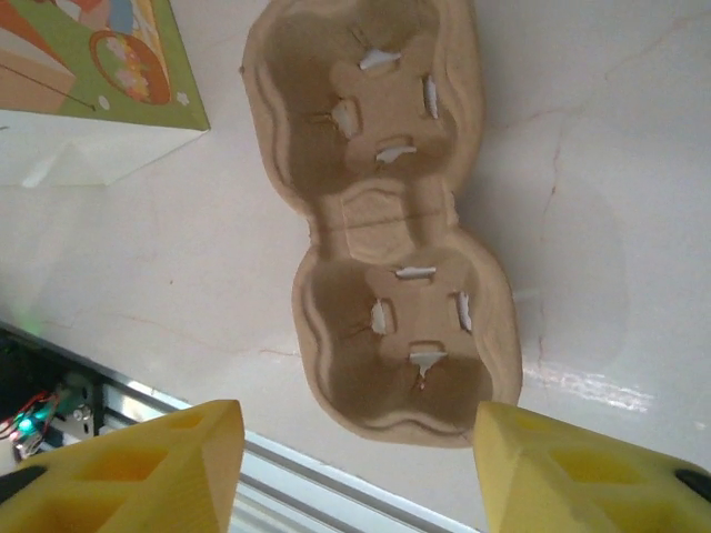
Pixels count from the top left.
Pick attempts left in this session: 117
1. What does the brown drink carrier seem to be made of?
Molded paper pulp
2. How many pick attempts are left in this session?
There are 117 pick attempts left in this session.
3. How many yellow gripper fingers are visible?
Two
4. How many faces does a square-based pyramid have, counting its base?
Five faces
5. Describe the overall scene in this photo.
A brown drink carrier lies on a pale, marble-look surface, with yellow gripper fingers reaching in from the bottom. A colourful printed package is partly visible at the top left, and a metal rail runs along the lower edge.
6. Quick one: depth of the printed bag seen at (x=77, y=77)? I need it in inches.
8.0 inches.
7. please estimate depth for the point at (x=214, y=267)
I need it in inches.
11.5 inches.
8. I'm wondering how far the printed bag seen at (x=77, y=77) is from the point at (x=214, y=267). I need it in inches.
5.2 inches.
9. Camera distance of the point at (x=508, y=382)? I need it in inches.
7.1 inches.
